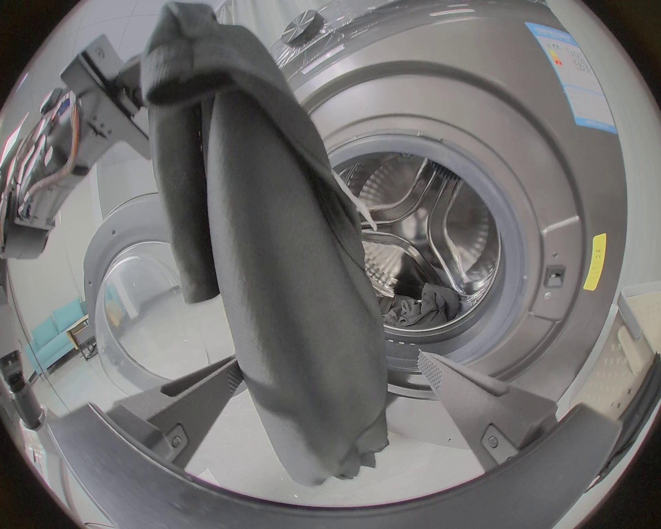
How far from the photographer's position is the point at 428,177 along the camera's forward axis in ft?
1.208

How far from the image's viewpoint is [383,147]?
15.1 cm

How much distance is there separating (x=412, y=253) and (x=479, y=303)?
0.256m

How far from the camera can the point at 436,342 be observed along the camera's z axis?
0.841ft

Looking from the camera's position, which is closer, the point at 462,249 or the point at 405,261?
the point at 462,249

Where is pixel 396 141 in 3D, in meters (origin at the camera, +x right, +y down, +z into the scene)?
(0.061, -0.115, 0.142)

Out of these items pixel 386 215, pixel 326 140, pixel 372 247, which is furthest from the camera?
pixel 372 247

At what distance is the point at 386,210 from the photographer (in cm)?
46.0

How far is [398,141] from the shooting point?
0.462 feet

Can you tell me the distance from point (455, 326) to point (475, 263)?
0.243 m

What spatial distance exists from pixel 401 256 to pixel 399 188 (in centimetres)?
19.3

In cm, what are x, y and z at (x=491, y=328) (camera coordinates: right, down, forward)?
(17.8, 7.1, 15.1)

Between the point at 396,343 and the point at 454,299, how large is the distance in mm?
201

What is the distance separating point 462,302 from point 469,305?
0.80 inches

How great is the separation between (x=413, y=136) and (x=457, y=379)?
0.603ft

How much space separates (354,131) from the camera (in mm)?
166

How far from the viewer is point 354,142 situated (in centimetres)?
16.4

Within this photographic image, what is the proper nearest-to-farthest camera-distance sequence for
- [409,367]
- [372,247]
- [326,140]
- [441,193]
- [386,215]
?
[326,140]
[409,367]
[441,193]
[386,215]
[372,247]

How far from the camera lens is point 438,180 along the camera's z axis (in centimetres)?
35.8

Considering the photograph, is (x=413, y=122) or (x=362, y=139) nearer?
(x=413, y=122)

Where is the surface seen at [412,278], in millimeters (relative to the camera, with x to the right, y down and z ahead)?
(249, 41, 518)

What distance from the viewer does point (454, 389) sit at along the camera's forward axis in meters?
0.061
